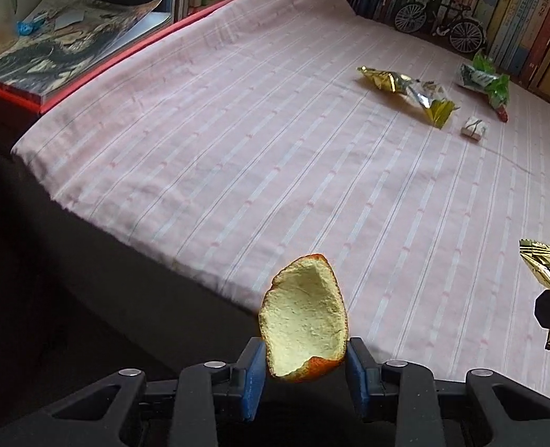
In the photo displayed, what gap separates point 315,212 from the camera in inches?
12.78

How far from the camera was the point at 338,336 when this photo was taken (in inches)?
6.02

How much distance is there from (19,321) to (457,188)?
84.4 cm

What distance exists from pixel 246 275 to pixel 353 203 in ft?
0.378

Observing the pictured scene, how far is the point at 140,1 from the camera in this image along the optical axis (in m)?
0.464

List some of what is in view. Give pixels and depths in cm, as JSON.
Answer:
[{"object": "orange peel", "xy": [303, 317], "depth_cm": 16.3}]

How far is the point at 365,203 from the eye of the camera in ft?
1.097

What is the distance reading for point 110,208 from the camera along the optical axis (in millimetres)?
310

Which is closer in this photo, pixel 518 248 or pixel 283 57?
pixel 518 248

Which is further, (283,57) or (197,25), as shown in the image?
(283,57)

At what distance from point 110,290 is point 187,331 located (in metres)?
0.192

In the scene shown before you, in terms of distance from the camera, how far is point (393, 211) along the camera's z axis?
1.099 feet

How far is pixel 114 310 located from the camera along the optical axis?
2.355 ft

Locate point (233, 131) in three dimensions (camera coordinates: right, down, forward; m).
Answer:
(-0.042, -0.091, 0.380)

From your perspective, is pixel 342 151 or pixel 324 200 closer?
pixel 324 200

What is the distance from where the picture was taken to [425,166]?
1.229 ft

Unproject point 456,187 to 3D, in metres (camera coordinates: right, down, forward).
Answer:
(0.181, -0.039, 0.364)

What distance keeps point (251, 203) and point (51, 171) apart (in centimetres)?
18.4
